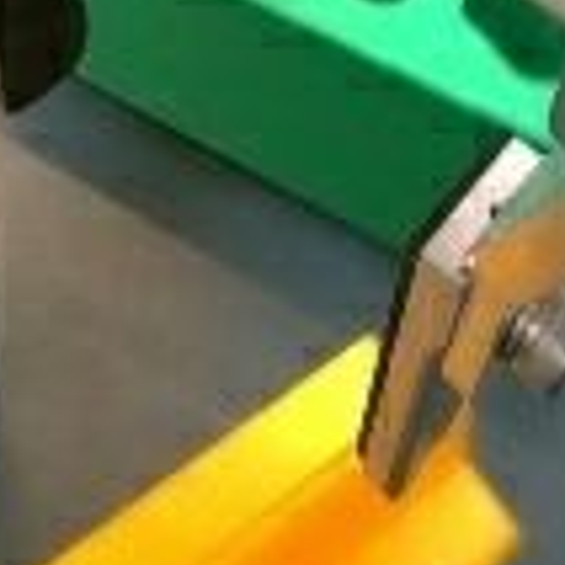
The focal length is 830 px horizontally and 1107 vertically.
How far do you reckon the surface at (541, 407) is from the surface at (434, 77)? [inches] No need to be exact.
Approx. 3 in
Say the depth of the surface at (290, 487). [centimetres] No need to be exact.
Approx. 19 cm
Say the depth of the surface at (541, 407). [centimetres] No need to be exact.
Approx. 26 cm
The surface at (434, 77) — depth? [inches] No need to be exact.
Approx. 10 in
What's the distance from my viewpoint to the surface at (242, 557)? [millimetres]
Approx. 162 mm
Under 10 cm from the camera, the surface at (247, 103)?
No
